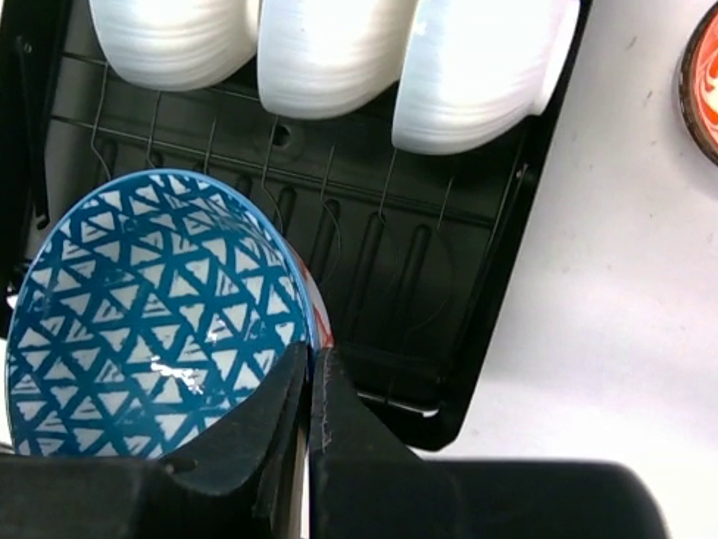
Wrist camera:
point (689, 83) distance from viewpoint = 324 mm
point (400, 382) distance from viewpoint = 379 mm
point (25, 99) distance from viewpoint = 314 mm
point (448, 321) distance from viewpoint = 377 mm
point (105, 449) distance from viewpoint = 194 mm
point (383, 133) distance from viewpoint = 366 mm
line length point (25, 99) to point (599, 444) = 431 mm
